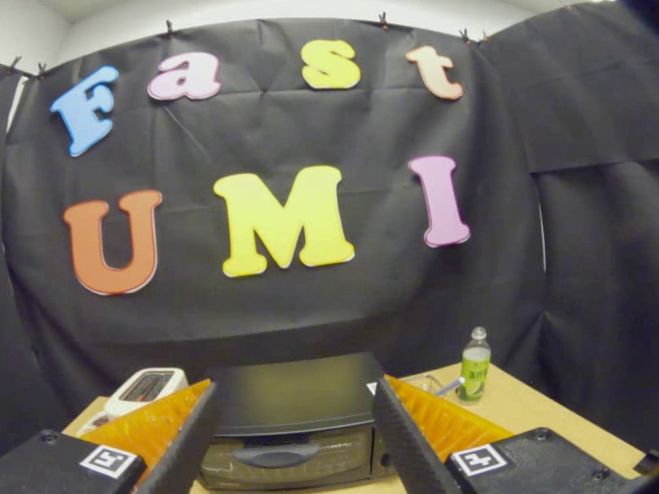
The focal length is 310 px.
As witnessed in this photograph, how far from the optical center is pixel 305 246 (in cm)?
82.7

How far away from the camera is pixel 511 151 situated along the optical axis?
971 millimetres

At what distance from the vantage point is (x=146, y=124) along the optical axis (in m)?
0.735

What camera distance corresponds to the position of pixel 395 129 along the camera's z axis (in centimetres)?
89.5

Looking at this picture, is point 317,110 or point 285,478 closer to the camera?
point 285,478

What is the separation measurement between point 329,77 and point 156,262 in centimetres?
83.7

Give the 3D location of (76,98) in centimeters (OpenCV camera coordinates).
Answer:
(-84.6, -61.7, 65.4)

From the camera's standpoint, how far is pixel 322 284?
82.8 cm

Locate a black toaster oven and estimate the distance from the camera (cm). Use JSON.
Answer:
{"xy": [291, 426], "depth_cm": 34.6}

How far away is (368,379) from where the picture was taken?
48.2cm

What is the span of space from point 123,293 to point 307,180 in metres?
0.630

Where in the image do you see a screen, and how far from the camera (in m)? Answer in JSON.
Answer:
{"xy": [145, 388], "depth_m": 0.476}

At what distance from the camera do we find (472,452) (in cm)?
6.3

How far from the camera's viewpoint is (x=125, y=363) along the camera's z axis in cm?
68.1

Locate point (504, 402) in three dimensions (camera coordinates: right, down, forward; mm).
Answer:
(433, 414, 557)

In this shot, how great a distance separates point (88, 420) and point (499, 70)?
6.559 ft

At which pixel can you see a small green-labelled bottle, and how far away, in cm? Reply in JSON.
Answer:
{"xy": [474, 364], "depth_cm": 56.4}

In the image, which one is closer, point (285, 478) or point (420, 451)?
point (420, 451)

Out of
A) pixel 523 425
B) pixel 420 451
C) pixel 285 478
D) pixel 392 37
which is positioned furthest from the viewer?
pixel 392 37

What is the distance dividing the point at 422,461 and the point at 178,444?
0.267ft
